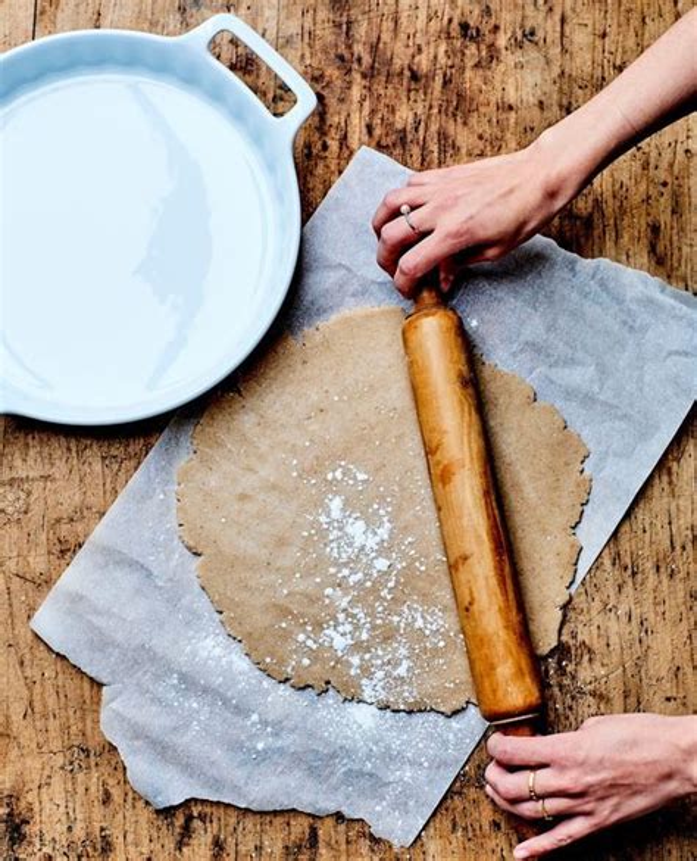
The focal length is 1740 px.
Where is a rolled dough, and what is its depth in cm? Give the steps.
Position in the image: (363, 517)
Endpoints: (196, 449), (566, 596)
Apparent span = sqrt((566 - 196)^2 + (596 - 449)^2) = 398 px
Physical span: about 24.9 cm
Distance = focal length * physical span / apparent span = 1740 * 24.9 / 398 = 108.9 cm
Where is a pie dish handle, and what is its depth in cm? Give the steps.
Position in the image: (268, 59)
Endpoints: (209, 18), (311, 112)
Apparent span = sqrt((311 - 209)^2 + (112 - 18)^2) = 139 px
Physical span: about 8.5 cm
Distance = focal length * physical span / apparent span = 1740 * 8.5 / 139 = 106.4 cm
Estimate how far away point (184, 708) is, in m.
1.077
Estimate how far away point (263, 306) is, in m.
1.074
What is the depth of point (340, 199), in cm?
110.8
